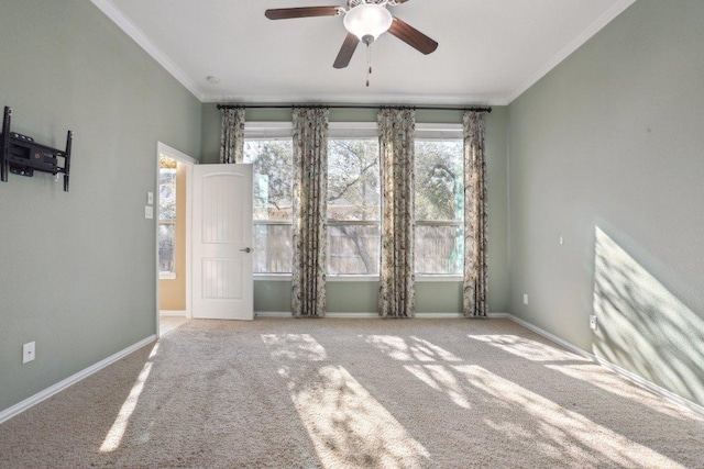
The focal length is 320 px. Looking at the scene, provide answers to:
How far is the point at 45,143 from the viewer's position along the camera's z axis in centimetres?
224

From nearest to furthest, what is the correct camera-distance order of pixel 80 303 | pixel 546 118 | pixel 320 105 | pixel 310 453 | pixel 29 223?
1. pixel 310 453
2. pixel 29 223
3. pixel 80 303
4. pixel 546 118
5. pixel 320 105

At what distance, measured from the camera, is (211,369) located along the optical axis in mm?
2744

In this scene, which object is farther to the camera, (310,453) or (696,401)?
(696,401)

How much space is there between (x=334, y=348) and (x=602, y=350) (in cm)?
243

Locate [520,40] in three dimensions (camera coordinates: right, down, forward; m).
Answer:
(1.66, -1.91, 3.16)

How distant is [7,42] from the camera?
1962mm

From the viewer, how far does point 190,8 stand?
8.93ft

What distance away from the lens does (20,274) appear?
2047 mm

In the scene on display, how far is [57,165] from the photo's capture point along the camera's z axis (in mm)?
2281

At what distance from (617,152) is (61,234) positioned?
14.5ft

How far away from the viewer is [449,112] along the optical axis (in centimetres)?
452

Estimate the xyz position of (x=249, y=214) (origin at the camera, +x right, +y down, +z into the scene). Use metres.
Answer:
(-1.36, -0.26, 4.25)

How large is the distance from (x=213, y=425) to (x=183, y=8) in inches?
127

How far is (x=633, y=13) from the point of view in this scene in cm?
255

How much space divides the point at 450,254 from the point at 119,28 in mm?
4440

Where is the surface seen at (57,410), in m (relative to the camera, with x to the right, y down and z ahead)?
(-1.90, 1.14, 2.08)

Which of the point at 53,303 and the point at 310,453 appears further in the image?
the point at 53,303

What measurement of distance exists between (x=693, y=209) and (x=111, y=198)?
4.45m

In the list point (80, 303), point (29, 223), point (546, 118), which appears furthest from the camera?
point (546, 118)

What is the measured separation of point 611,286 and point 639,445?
1372 mm

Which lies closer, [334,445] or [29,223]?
[334,445]

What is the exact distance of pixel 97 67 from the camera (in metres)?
2.68
